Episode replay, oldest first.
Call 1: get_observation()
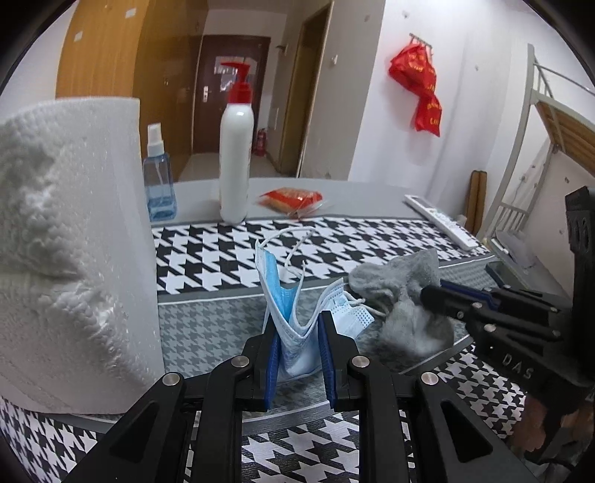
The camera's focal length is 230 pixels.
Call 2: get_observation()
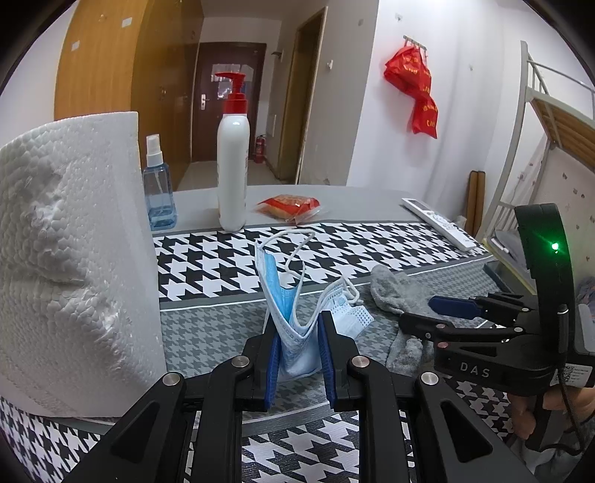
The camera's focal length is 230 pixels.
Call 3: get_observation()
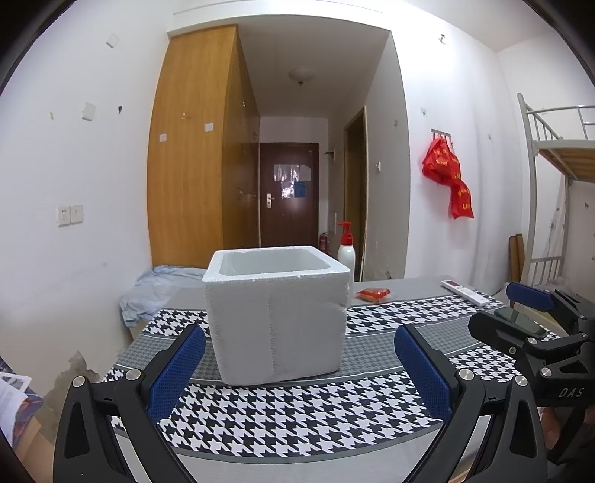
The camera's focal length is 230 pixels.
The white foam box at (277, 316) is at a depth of 26.3 centimetres.
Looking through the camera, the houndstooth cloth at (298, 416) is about 23.1 centimetres away.
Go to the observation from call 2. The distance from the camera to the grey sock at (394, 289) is 20.9 centimetres.
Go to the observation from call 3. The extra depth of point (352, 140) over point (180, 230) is 119.3 centimetres.
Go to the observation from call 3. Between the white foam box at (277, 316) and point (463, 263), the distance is 189.7 centimetres.
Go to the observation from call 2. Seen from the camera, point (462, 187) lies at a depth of 166.9 centimetres.
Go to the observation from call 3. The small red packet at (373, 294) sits 55.0 centimetres from the camera.
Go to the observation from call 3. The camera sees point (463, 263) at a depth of 155.4 centimetres.
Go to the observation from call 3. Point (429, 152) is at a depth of 127.3 centimetres.
